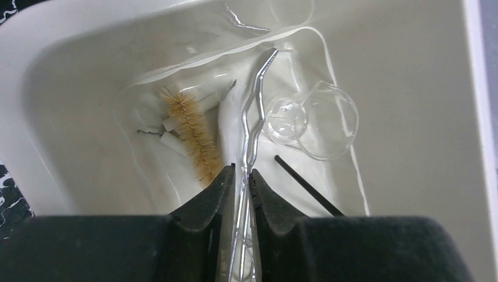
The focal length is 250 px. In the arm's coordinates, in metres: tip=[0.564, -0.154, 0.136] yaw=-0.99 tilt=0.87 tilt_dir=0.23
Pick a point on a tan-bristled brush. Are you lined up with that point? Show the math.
Tan-bristled brush: pixel (192, 129)
Going straight down, the gripper lands at: (202, 154)
Error right in the picture ≈ -0.010 m
Error up in the picture ≈ 0.023 m
Picture right, in the arm's axes = (cos(yaw), sin(yaw)) = (cos(-0.99), sin(-0.99)) = (0.549, -0.836)
Picture up, in the arm's axes = (-sin(yaw), cos(yaw)) = (0.836, 0.549)
Move = error right × picture right + error up × picture up = -0.010 × (0.549, -0.836) + 0.023 × (0.836, 0.549) = (0.014, 0.021) m
Goal = tip + move = (0.564, -0.154) + (0.014, 0.021) = (0.578, -0.133) m
Length of the move = √(0.014² + 0.021²) = 0.025 m
Lined up (within 0.02 m)? 0.025 ≥ 0.02, so no
